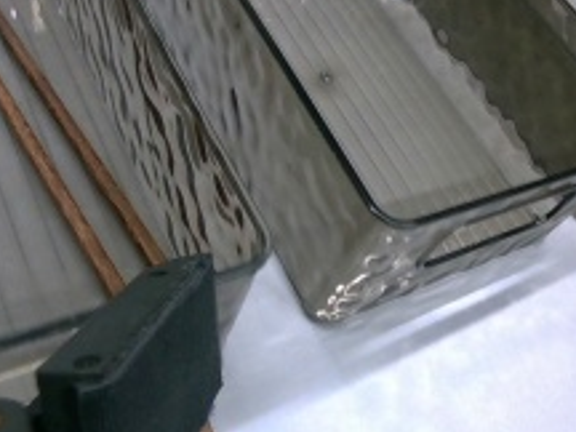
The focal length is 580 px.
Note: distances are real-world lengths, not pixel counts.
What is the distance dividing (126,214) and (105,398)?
0.178 m

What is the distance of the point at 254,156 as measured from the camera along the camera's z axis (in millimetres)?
241

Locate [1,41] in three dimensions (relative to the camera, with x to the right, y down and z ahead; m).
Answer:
(-0.122, -0.075, 0.277)

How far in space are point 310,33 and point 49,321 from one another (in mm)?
216

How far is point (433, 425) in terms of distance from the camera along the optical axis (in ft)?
0.721

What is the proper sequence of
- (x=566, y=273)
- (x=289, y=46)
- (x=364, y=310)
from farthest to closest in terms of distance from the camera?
(x=289, y=46) > (x=566, y=273) > (x=364, y=310)

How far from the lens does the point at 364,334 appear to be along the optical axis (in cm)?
23.7

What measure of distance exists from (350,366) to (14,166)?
0.494 ft

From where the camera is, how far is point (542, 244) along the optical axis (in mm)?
294

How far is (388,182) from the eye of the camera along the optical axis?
28.8cm

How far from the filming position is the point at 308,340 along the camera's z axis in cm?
22.9

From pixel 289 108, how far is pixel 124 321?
139 mm

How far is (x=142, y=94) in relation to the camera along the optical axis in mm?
219

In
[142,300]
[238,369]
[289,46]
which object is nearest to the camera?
[142,300]

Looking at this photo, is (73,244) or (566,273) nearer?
(73,244)

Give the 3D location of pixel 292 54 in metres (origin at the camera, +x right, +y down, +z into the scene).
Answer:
(0.003, -0.088, 0.326)

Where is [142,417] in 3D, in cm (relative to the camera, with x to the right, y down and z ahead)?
(-1.8, 2.5, 7.4)

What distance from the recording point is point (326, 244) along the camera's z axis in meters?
0.204

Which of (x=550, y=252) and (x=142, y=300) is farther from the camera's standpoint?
(x=550, y=252)

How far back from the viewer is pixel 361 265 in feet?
0.642

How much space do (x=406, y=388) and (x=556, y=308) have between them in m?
0.099

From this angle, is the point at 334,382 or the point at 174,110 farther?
the point at 334,382

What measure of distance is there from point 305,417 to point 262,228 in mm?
88
